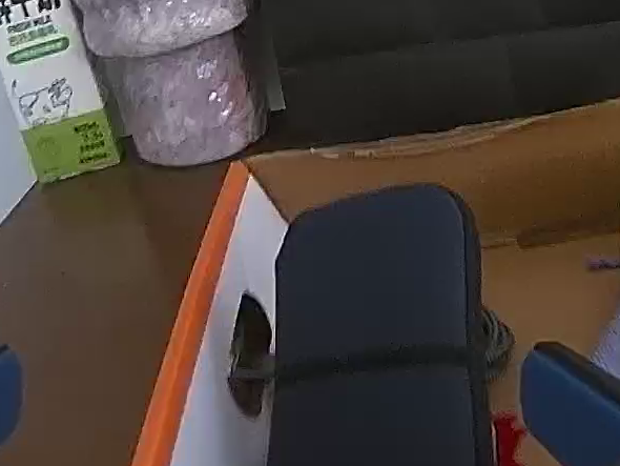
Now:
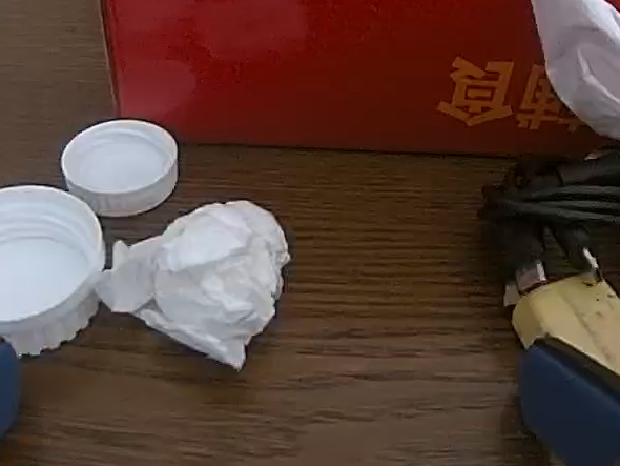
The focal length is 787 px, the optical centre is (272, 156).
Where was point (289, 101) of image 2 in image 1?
out of view
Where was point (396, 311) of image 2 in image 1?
out of view
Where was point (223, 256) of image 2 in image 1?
out of view
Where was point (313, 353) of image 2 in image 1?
out of view
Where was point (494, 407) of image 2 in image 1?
out of view
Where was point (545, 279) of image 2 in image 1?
out of view
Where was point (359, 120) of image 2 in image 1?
out of view
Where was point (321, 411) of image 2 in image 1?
out of view
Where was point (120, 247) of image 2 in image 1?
out of view
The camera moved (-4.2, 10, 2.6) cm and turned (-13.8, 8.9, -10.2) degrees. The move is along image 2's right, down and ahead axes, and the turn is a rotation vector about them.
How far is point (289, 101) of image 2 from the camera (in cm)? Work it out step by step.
Same point in image 1: out of view, so can't triangulate
Depth by eye ~ 20.6 cm
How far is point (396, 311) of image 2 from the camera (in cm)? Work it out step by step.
Same point in image 1: out of view, so can't triangulate
Depth by eye ~ 17.4 cm
